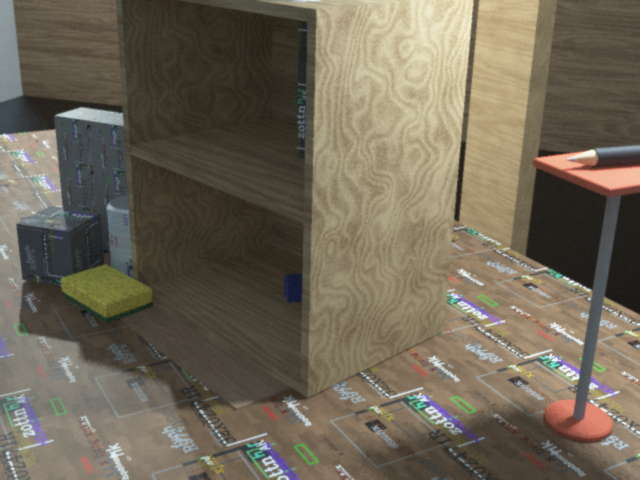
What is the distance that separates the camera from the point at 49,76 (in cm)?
519.7

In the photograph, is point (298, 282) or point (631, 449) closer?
point (631, 449)

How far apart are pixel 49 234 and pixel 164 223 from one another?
15.6cm

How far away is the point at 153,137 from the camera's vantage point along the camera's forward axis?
1092 mm

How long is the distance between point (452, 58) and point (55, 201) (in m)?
0.85

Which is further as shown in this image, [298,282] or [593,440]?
[298,282]

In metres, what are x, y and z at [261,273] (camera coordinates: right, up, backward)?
(-0.082, -0.047, -1.202)

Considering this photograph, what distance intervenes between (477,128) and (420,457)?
1895mm

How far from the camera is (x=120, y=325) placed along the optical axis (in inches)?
42.40

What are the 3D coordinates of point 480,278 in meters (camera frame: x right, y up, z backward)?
(0.234, -0.056, -1.240)

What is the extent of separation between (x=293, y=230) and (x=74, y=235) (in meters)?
0.31

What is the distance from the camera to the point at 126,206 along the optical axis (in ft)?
3.80

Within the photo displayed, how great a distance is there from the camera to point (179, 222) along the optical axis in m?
1.16

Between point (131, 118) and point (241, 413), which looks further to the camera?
point (131, 118)

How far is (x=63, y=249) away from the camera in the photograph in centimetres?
115.0

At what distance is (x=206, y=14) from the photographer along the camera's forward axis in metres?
1.09

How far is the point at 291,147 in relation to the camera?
108.0 cm
